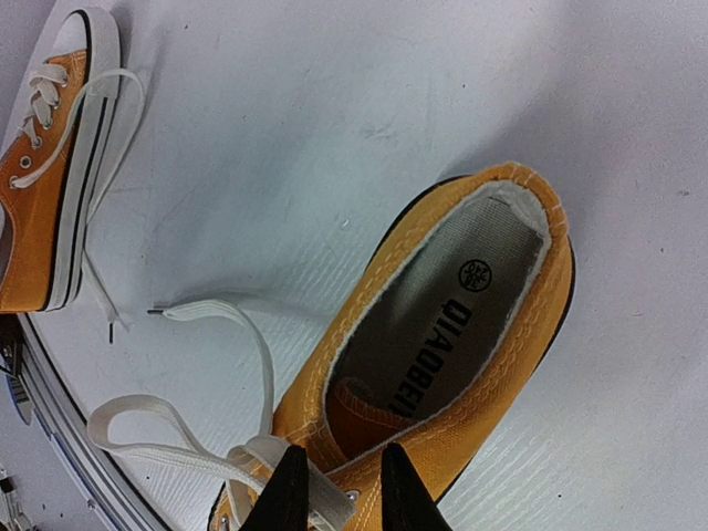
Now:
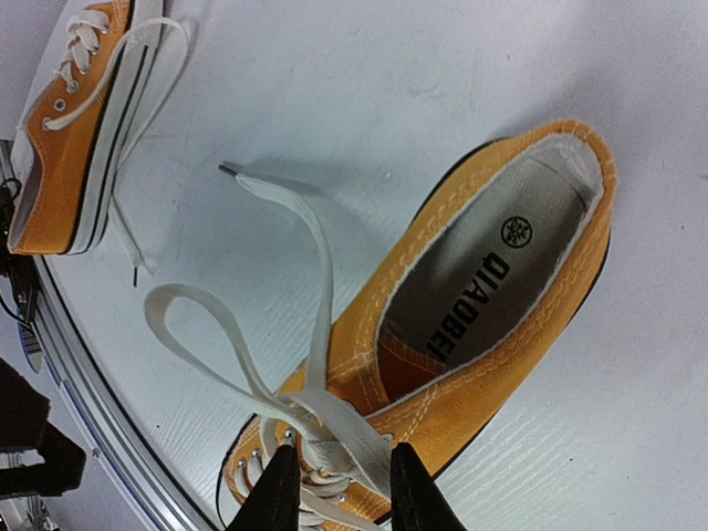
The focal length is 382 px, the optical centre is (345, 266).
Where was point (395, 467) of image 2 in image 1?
on the gripper
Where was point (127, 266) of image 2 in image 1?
[103, 321]
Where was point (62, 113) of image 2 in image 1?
[28, 170]
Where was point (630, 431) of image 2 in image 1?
[619, 463]
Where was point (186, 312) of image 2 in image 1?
[162, 367]
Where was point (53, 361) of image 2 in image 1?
[43, 413]
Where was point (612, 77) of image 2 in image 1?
[576, 96]
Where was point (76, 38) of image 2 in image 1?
[37, 92]
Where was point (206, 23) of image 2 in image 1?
[161, 71]
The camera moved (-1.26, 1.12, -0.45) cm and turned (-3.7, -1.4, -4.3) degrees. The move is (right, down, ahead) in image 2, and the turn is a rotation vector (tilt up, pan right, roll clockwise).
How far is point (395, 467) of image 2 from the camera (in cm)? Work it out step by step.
Same point in image 1: it moves with the camera, so can't triangulate
Estimated depth: about 8.7 cm
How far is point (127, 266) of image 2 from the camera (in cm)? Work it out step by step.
Same point in image 1: (103, 321)
Lens distortion: too large to triangulate
Estimated depth: about 25.3 cm
